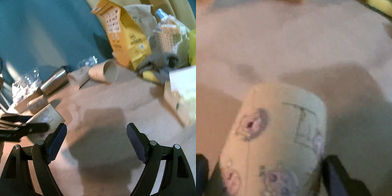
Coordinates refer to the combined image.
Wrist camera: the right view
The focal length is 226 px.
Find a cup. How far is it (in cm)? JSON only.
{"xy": [272, 175], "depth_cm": 8.9}
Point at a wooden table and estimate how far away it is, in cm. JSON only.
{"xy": [199, 57], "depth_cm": 22.8}
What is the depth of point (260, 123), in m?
0.10
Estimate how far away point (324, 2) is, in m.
0.28
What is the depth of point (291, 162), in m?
0.09
